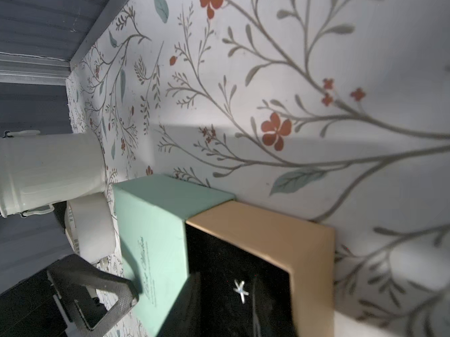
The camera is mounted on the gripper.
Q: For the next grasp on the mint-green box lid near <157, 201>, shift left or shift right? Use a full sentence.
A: To line up with the mint-green box lid near <157, 201>, the gripper must shift left.
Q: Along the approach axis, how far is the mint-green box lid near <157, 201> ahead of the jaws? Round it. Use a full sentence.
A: The remaining forward travel before the fingers are even with the mint-green box lid near <157, 201> is 4 centimetres.
